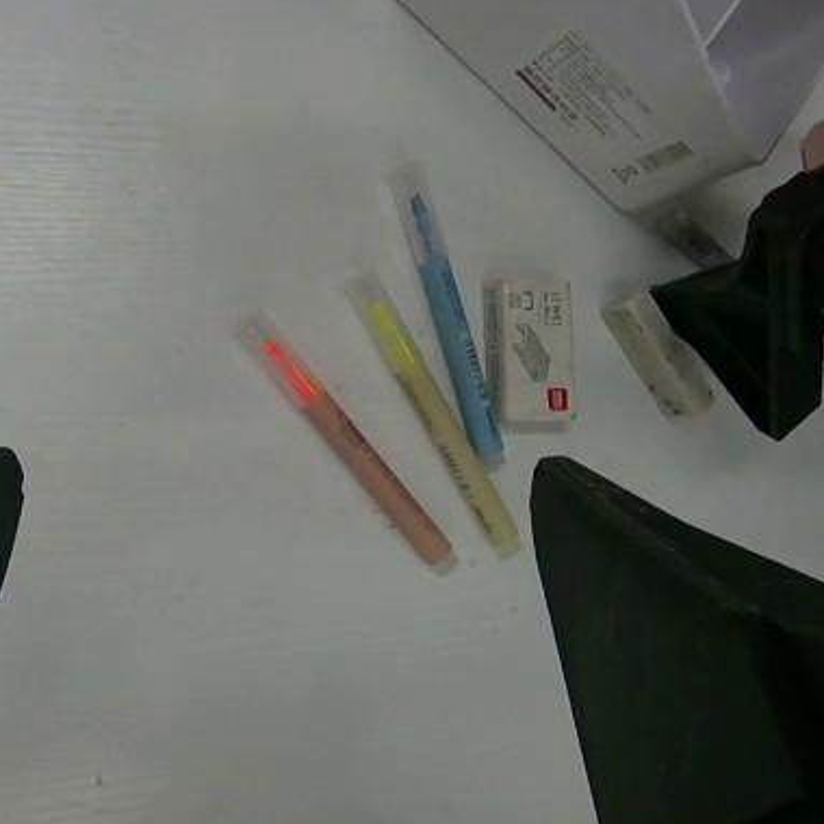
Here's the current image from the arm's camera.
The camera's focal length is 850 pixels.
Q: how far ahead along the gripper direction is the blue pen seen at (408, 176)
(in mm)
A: About 183 mm
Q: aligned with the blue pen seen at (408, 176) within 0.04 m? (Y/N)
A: N
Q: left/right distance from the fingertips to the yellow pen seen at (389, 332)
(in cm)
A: Right by 3.7 cm
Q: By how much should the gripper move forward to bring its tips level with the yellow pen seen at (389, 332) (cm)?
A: About 12.8 cm
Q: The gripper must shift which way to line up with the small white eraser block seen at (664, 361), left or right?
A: Right
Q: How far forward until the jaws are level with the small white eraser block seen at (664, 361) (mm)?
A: About 130 mm
